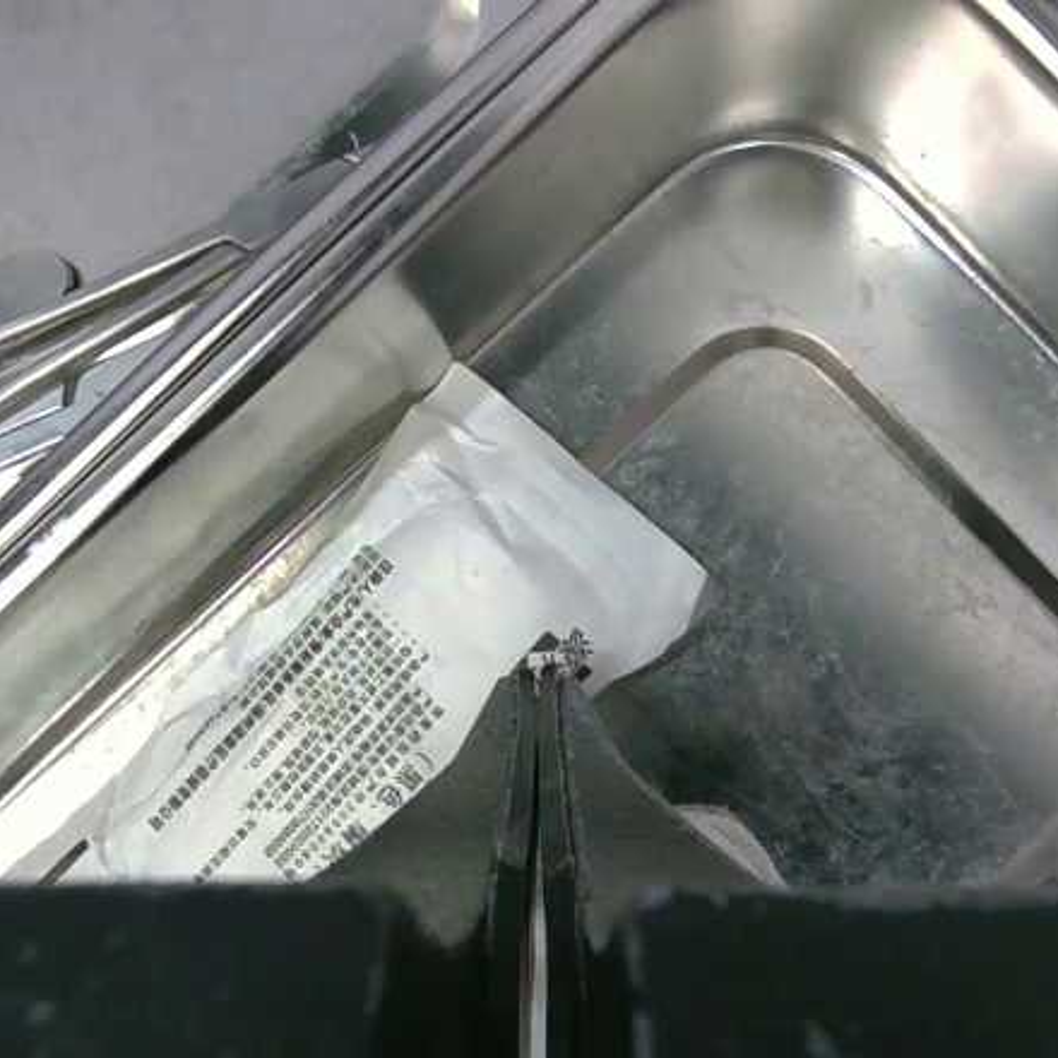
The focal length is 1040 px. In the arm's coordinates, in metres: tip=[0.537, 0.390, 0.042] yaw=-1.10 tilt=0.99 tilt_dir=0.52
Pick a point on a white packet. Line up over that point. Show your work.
White packet: at (489, 563)
Where the gripper would land: (545, 696)
Offset right in the image ≈ -0.008 m
Offset up in the image ≈ 0.020 m
Image right, in the arm's axes = (cos(yaw), sin(yaw)) = (cos(-1.10), sin(-1.10)) = (0.454, -0.891)
Image up, in the arm's axes = (-sin(yaw), cos(yaw)) = (0.891, 0.454)
Move = offset right · image right + offset up · image up = -0.008 · (0.454, -0.891) + 0.020 · (0.891, 0.454) = (0.014, 0.016) m
Goal = tip + move = (0.537, 0.390) + (0.014, 0.016) = (0.551, 0.406) m
Length of the move = √(0.014² + 0.016²) = 0.021 m
Lined up before moving (within 0.02 m)? 0.021 ≥ 0.02, so no
